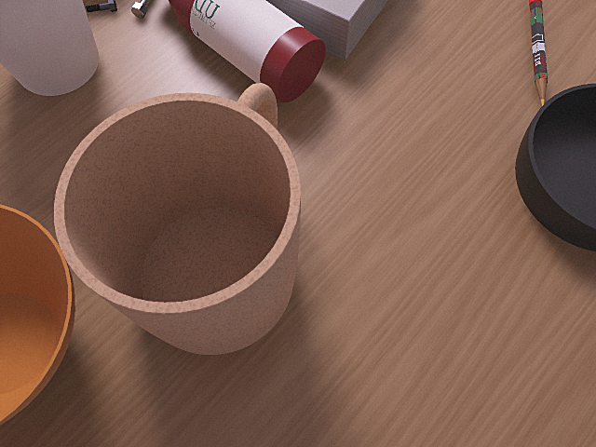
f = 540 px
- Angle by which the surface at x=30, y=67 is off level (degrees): 83
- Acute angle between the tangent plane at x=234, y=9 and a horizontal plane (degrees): 16
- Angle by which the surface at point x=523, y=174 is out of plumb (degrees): 5
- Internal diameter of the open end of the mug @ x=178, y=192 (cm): 9.1
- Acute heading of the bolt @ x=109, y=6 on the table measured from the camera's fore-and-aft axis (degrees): 79
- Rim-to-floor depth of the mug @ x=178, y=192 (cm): 10.0
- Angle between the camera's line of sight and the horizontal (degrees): 66
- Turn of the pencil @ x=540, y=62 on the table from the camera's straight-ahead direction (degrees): 8
